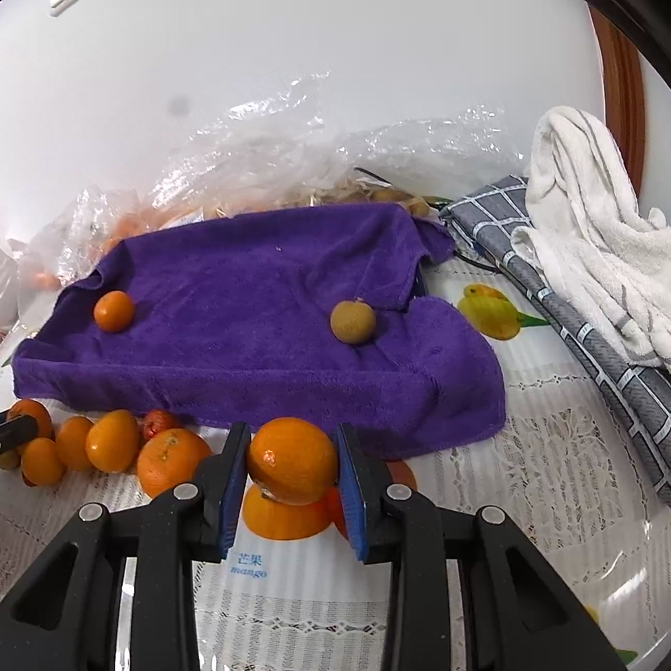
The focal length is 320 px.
Counting pixel columns from the left edge, does the purple towel at 229,336 come after the middle column? Answer: no
After spinning the image a full circle, would the purple towel at 229,336 lie right or left of centre? Answer: left
